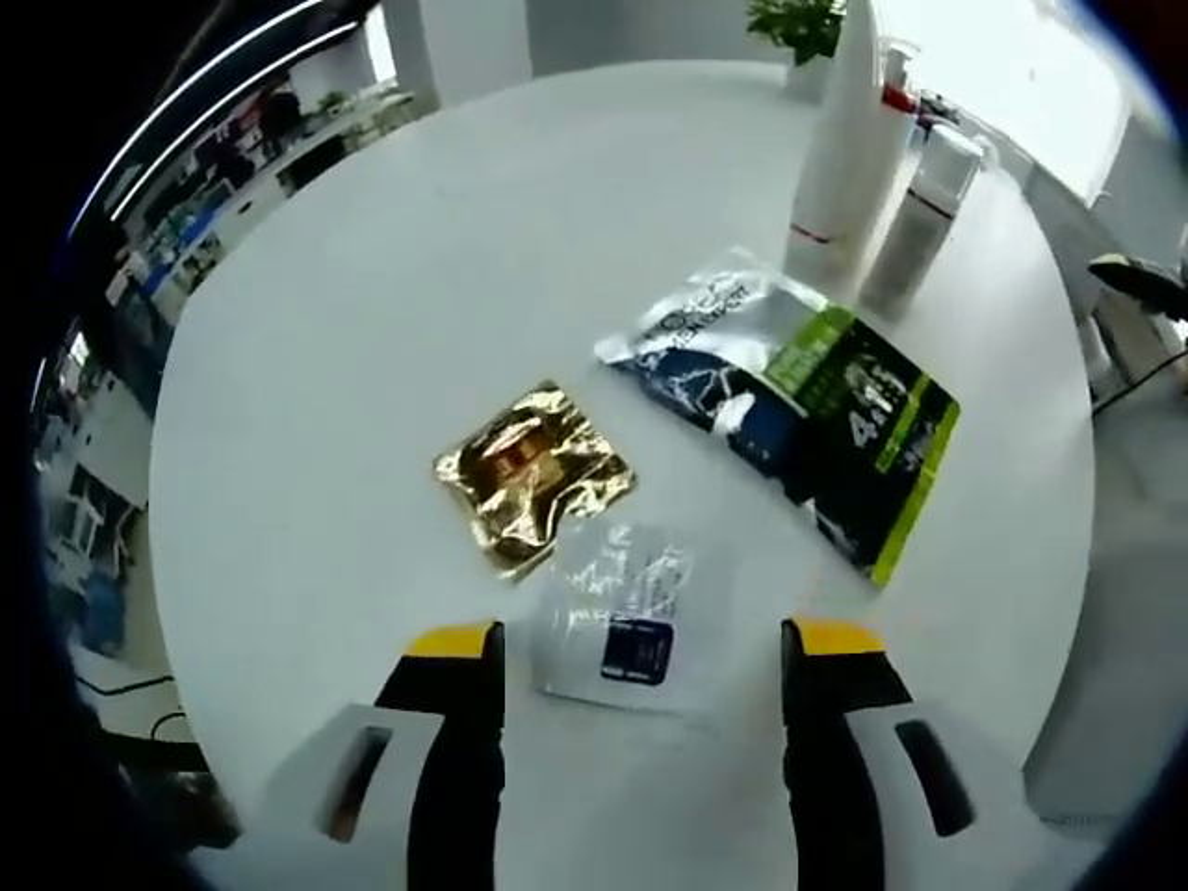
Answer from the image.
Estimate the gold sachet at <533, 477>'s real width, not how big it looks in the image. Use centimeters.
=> 6.1 centimeters
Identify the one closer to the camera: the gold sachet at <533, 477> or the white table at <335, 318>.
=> the gold sachet
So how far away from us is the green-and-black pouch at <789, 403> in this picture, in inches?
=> 6.2 inches
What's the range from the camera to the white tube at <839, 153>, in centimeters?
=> 12.0 centimeters
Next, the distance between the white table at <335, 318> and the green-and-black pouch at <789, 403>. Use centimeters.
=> 28.6 centimeters
